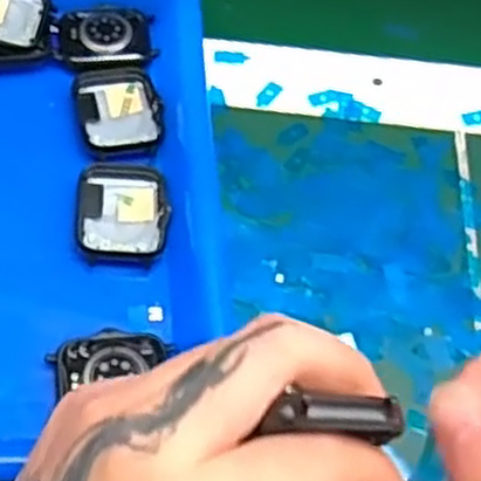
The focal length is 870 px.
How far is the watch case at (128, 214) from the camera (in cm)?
36.3
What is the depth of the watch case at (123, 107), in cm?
39.0
